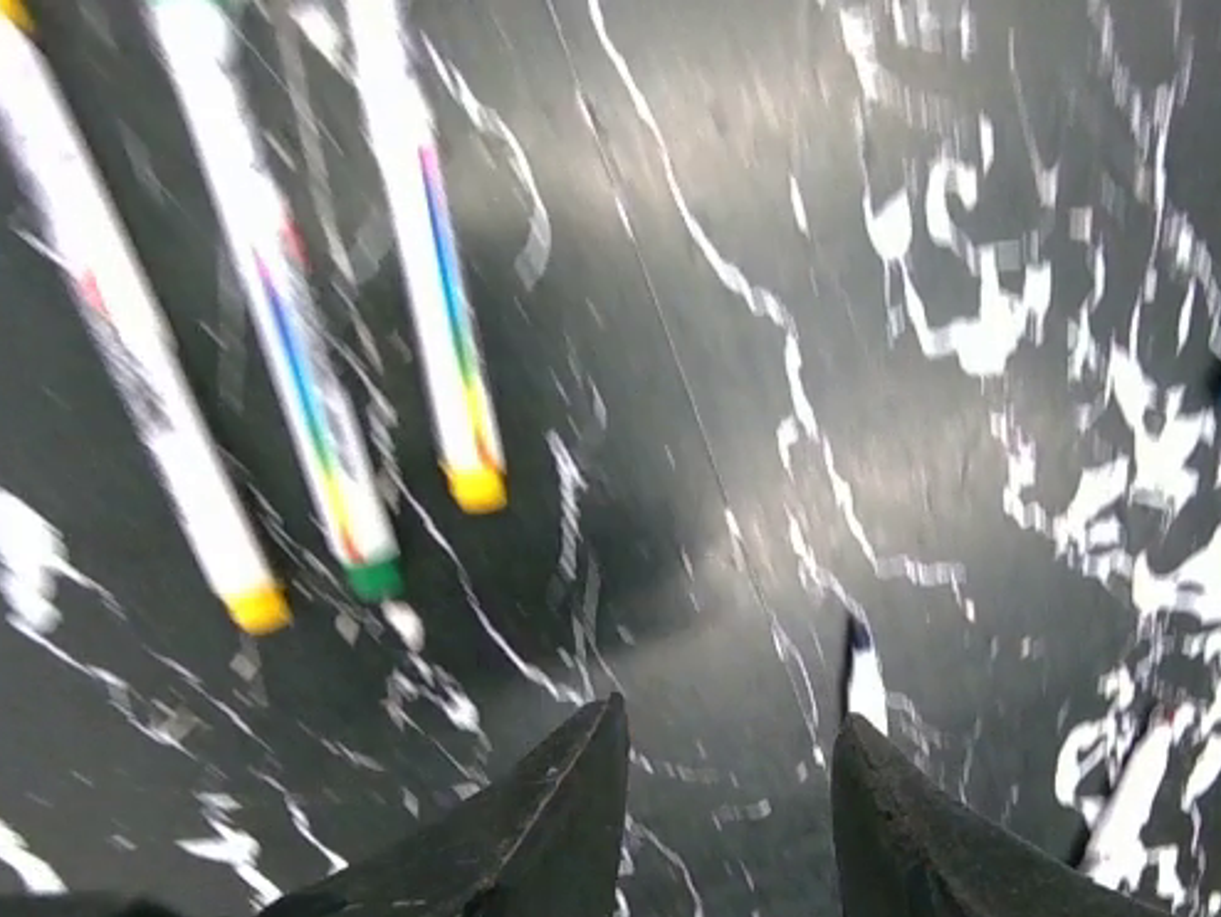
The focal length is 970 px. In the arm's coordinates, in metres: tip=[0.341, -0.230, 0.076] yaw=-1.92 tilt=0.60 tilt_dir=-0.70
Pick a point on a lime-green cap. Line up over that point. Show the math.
Lime-green cap: pixel (376, 582)
Spot straight below the gripper: (666, 605)
Error right in the image ~ -0.056 m
Error up in the image ~ 0.010 m
Image right, in the arm's axes = (cos(yaw), sin(yaw)) = (cos(-1.92), sin(-1.92)) = (-0.342, -0.940)
Image up, in the arm's axes = (-sin(yaw), cos(yaw)) = (0.940, -0.342)
Move = error right * image right + error up * image up = -0.056 * (-0.342, -0.940) + 0.010 * (0.940, -0.342) = (0.029, 0.049) m
Goal = tip + move = (0.341, -0.230) + (0.029, 0.049) = (0.370, -0.181) m
Distance to move = sqrt(0.029**2 + 0.049**2) = 0.057 m
Lined up to begin with (within 0.02 m)? 0.057 >= 0.02, so no
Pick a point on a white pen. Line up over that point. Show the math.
White pen: pixel (3, 63)
Spot straight below the gripper: (666, 605)
Error right in the image ~ -0.102 m
Error up in the image ~ 0.097 m
Image right, in the arm's axes = (cos(yaw), sin(yaw)) = (cos(-1.92), sin(-1.92)) = (-0.342, -0.940)
Image up, in the arm's axes = (-sin(yaw), cos(yaw)) = (0.940, -0.342)
Move = error right * image right + error up * image up = -0.102 * (-0.342, -0.940) + 0.097 * (0.940, -0.342) = (0.126, 0.063) m
Goal = tip + move = (0.341, -0.230) + (0.126, 0.063) = (0.467, -0.167) m
Distance to move = sqrt(0.126**2 + 0.063**2) = 0.141 m
Lined up to begin with (within 0.02 m)? 0.141 >= 0.02, so no
